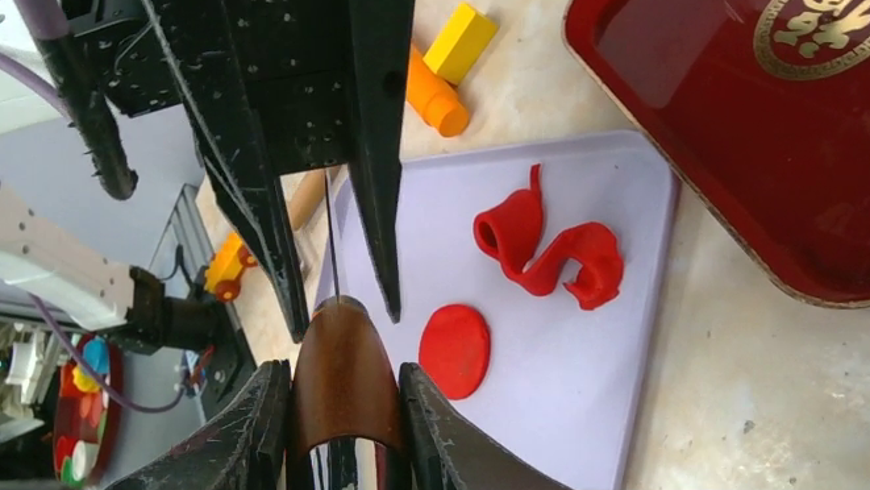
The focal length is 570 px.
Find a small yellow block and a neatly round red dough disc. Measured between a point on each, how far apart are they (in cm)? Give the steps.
Small yellow block: at (469, 30), depth ≈ 41.2 cm
Neatly round red dough disc: at (454, 353), depth ≈ 38.7 cm
Gap in the image plane ≈ 23.2 cm
Depth gap = 41.2 - 38.7 = 2.5 cm
Distance = sqrt(gap in the image plane^2 + depth gap^2) = sqrt(23.2^2 + 2.5^2) = 23.3 cm
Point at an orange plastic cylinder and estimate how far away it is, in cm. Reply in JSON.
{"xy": [431, 94], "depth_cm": 42.0}
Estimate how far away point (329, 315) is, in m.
0.155
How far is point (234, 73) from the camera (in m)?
0.170
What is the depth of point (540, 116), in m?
0.373
